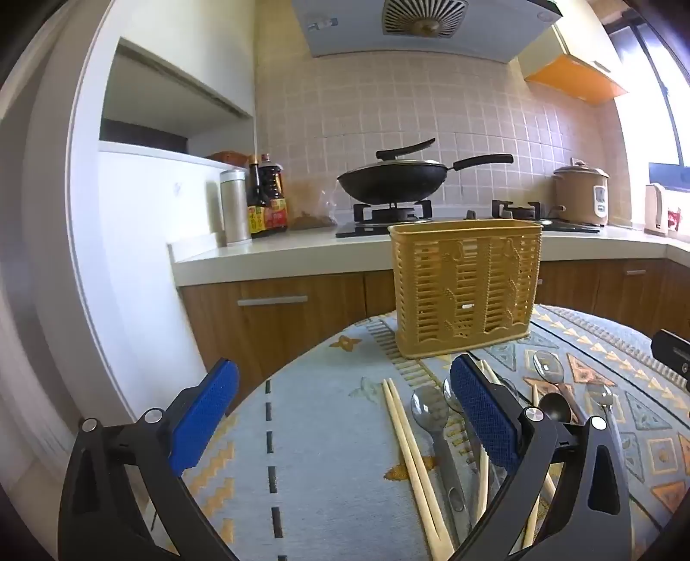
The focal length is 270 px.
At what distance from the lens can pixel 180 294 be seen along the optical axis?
0.506 m

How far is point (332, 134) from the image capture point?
917 mm

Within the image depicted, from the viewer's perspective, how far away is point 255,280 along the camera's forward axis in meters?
0.482

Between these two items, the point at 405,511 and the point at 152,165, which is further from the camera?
the point at 152,165

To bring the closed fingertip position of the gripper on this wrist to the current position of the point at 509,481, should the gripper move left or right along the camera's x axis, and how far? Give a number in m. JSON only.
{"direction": "right", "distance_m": 0.040}

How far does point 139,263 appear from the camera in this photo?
382mm

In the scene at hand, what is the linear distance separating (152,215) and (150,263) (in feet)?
0.320

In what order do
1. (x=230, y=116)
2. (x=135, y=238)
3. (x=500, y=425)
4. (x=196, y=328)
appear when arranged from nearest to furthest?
(x=500, y=425) < (x=135, y=238) < (x=196, y=328) < (x=230, y=116)

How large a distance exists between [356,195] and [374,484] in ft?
2.185

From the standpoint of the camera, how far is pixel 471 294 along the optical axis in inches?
10.58

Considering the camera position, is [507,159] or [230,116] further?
[230,116]

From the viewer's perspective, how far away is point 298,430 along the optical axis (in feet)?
0.689

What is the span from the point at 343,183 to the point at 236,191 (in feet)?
0.938

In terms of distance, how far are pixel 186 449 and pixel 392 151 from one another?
781 mm

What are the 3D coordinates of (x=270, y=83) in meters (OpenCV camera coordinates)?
(-0.316, -0.867, 0.854)

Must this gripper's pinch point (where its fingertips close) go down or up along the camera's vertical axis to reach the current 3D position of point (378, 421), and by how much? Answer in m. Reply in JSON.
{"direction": "down", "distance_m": 0.084}

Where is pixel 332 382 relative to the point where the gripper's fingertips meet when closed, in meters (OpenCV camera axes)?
(-0.013, 0.068, 0.143)

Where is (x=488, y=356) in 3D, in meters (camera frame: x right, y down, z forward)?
(0.169, 0.082, 0.272)

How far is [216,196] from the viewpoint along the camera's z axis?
665 millimetres

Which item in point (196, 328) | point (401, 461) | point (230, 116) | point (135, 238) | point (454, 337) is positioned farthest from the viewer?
point (230, 116)

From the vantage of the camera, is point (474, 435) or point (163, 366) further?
point (163, 366)

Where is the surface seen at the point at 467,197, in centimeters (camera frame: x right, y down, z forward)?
(49.7, -36.0, 94.9)

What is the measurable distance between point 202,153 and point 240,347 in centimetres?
91.3

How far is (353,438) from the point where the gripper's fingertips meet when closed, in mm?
114

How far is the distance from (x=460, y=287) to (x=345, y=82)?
3.333ft

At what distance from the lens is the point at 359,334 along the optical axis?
0.367m

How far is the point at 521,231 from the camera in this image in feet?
0.798
